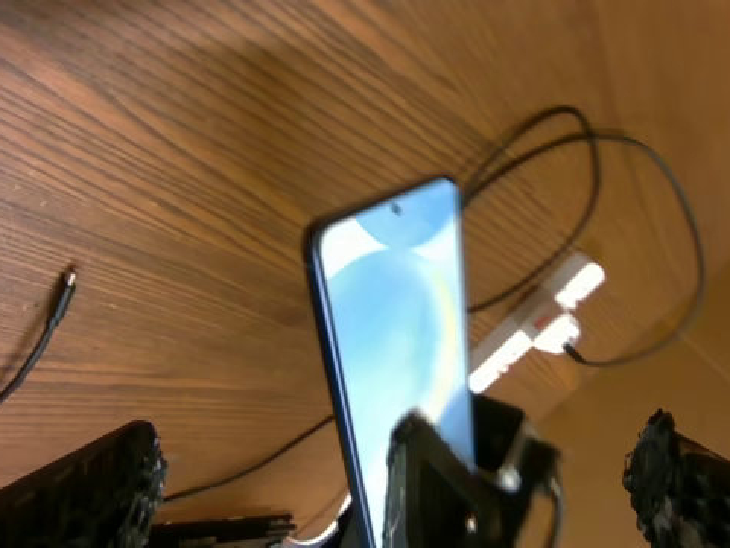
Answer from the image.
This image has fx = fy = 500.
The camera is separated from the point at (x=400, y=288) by 18.3 centimetres.
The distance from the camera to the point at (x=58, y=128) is 23.4 centimetres.
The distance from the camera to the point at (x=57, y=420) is 35.5 centimetres.
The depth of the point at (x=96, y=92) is 23.0 centimetres.
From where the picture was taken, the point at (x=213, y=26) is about 23.2 centimetres away.
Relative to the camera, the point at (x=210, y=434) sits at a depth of 45.0 centimetres.
